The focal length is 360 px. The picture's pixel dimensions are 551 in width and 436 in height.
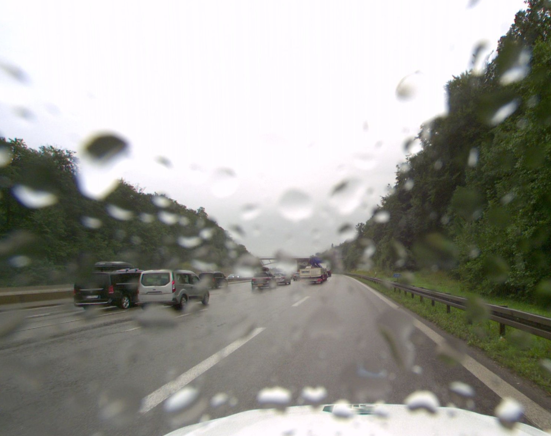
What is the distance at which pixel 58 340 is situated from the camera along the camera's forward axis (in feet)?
32.2

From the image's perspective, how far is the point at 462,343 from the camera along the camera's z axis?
245 inches

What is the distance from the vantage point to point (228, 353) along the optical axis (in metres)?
6.82

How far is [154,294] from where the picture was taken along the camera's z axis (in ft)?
52.7

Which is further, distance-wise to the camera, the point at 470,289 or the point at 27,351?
the point at 470,289

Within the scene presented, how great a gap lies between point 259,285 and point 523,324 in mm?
28996

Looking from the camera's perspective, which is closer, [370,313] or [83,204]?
[370,313]

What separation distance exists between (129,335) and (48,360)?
2.64m

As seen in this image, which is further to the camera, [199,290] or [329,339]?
[199,290]

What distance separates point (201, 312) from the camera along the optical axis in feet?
49.5

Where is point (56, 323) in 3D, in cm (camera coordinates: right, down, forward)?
(-741, 371, 1388)

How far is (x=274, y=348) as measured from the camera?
705 centimetres

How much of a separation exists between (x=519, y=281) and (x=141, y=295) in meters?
16.1

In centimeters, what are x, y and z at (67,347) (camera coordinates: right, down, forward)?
(-436, 280, 849)

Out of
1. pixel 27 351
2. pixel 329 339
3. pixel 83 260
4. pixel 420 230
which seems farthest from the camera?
pixel 83 260

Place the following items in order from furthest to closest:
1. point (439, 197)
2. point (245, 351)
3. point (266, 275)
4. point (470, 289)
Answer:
point (439, 197)
point (266, 275)
point (470, 289)
point (245, 351)

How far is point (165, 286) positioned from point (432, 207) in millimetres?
43669

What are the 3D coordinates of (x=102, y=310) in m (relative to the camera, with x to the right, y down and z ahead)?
(-7.46, 4.18, 17.42)

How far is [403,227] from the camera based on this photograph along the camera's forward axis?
67528mm

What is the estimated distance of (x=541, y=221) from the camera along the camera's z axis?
11.7m

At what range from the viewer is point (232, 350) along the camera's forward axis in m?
7.06

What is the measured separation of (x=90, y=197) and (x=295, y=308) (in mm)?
85037

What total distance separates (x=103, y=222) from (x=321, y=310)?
85894 millimetres
